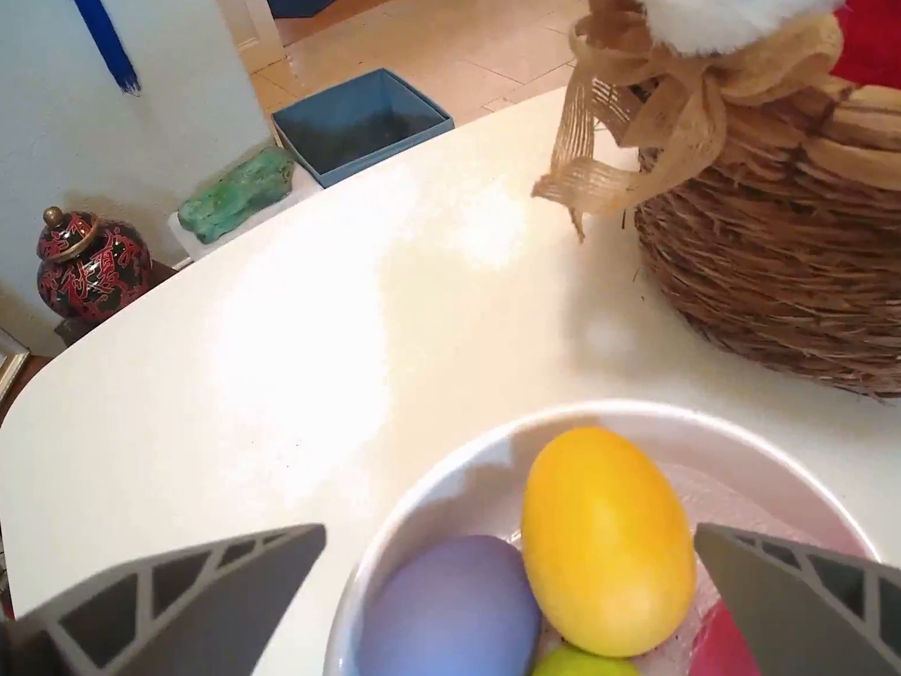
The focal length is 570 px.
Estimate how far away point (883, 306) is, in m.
0.165
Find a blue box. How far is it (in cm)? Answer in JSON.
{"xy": [371, 116], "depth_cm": 146.4}
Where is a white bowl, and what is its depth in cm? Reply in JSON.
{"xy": [475, 491], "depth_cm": 16.1}
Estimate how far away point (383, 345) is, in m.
0.254
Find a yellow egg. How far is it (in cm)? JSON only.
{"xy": [609, 555], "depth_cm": 12.3}
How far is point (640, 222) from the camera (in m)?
0.249
